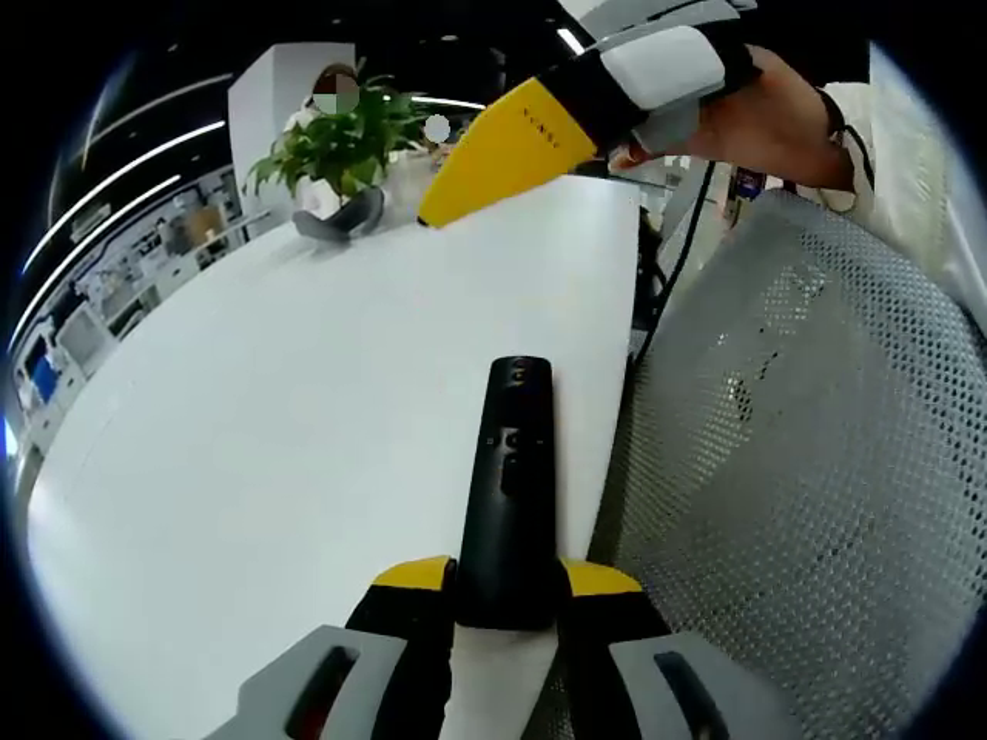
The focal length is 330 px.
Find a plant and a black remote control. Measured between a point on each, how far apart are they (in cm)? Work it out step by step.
Plant: pixel (341, 150), depth ≈ 39.7 cm
Black remote control: pixel (509, 558), depth ≈ 10.9 cm
Offset across the image ≈ 58.1 cm
Depth offset = 39.7 − 10.9 = 28.8 cm
Distance = √(offset across the image² + depth offset²) = √(58.1² + 28.8²) = 64.8 cm
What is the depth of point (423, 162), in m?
0.47
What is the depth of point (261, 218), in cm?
190.5
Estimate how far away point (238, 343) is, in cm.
26.1
